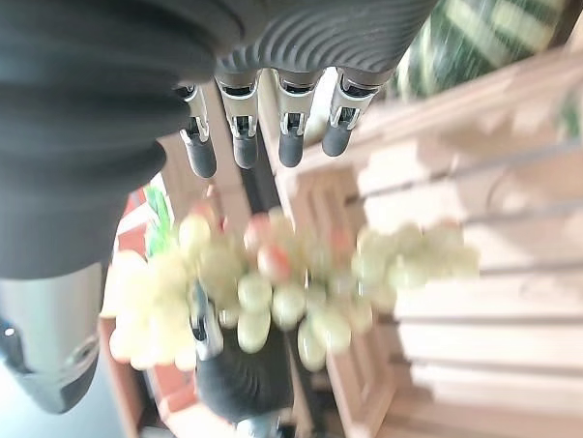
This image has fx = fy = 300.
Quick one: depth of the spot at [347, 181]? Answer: 552 millimeters
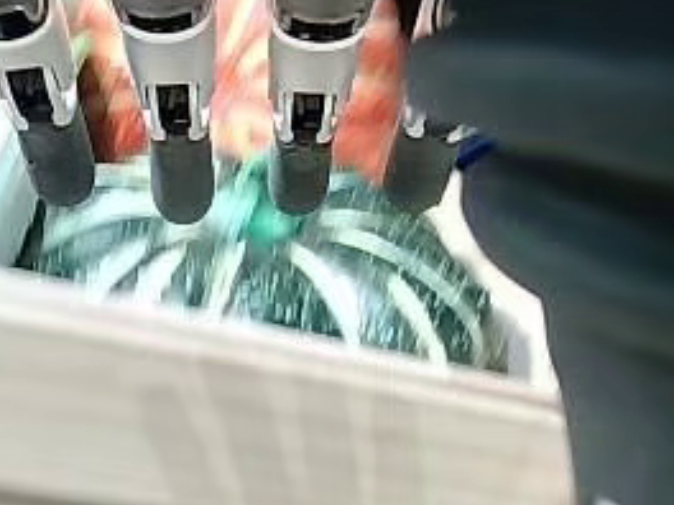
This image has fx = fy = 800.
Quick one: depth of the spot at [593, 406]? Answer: 70 millimeters
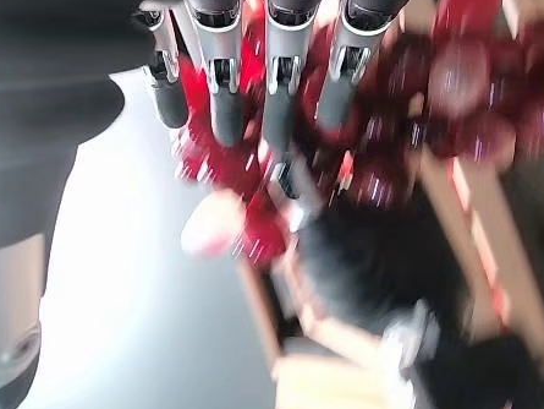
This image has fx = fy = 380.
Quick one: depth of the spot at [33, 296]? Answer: 67 millimeters
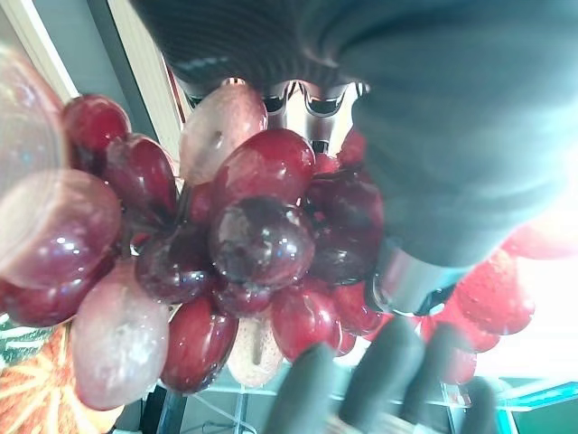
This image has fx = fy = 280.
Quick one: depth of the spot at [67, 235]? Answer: 64 millimeters
